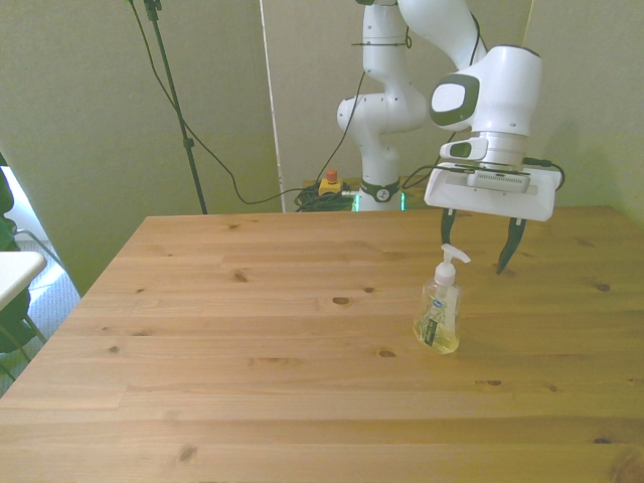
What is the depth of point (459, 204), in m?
0.64
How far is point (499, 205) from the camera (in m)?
0.63
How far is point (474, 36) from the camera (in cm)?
73.3
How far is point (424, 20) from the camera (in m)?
0.73
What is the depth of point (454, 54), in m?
0.77
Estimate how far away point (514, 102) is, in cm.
57.4
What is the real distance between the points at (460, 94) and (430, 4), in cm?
20.6
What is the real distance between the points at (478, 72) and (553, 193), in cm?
22.0
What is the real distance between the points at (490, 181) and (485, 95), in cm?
13.2
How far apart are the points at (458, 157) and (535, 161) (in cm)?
12.0
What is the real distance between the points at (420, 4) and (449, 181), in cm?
33.7
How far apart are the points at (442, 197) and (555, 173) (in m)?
0.17
